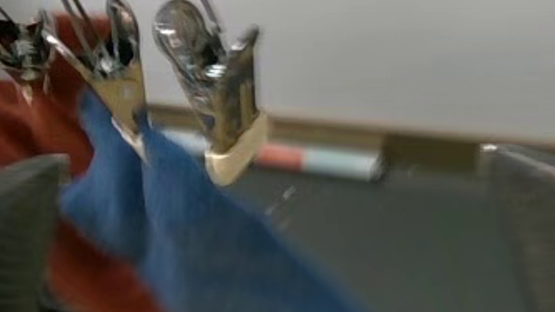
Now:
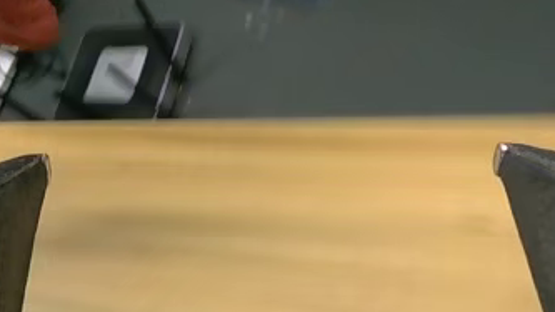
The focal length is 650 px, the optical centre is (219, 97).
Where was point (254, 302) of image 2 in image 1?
out of view
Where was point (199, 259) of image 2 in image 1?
out of view
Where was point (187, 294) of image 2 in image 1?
out of view
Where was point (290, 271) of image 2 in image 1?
out of view
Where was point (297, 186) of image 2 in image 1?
out of view
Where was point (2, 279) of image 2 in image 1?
on the gripper
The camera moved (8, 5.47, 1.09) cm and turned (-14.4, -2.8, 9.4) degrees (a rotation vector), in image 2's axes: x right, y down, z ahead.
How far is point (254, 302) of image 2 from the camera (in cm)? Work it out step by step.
Match in image 1: out of view, so can't triangulate
Depth ~ 26.3 cm
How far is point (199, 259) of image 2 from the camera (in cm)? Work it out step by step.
Match in image 1: out of view, so can't triangulate
Depth ~ 28.2 cm
